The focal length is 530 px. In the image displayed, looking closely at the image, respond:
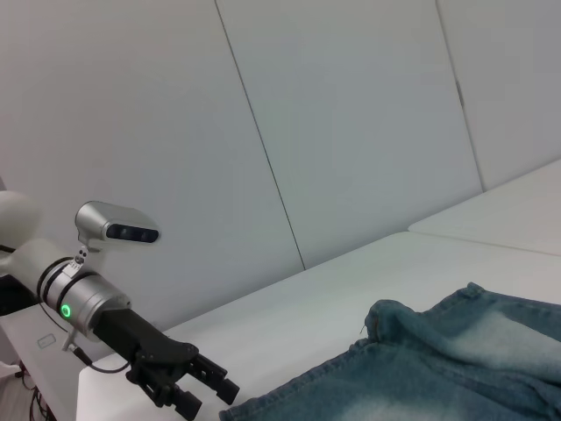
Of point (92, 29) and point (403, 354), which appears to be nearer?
point (403, 354)

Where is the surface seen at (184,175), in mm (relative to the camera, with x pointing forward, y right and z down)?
(872, -166, -59)

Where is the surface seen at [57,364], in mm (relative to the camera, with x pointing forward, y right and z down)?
(868, -370, 247)

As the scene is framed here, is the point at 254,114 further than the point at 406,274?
Yes

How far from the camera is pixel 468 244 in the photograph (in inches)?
30.77

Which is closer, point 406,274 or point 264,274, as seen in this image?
point 406,274

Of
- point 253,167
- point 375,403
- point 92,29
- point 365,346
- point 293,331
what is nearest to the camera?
point 375,403

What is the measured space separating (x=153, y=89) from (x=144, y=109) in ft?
0.116

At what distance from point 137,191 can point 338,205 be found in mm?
349

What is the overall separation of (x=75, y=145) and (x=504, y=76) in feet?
2.549

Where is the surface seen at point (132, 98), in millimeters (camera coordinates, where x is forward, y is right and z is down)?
(834, -239, -177)

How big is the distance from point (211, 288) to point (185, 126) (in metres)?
0.276

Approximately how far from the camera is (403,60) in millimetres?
955

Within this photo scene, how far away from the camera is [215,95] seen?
0.872 m

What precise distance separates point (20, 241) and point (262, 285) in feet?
1.409

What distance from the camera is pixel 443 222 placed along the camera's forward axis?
923 millimetres

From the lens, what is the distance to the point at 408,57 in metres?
0.957

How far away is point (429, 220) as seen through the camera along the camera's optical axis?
963 millimetres

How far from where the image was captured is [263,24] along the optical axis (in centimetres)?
88.4

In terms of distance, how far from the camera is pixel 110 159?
2.739 ft

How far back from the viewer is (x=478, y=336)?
0.470 meters

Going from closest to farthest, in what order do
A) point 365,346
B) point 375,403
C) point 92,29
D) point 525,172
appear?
point 375,403 → point 365,346 → point 92,29 → point 525,172

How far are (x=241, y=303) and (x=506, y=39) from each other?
693 millimetres
